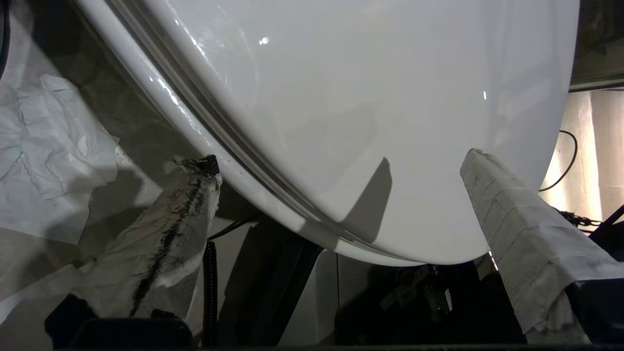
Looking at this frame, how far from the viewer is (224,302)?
56.8 centimetres
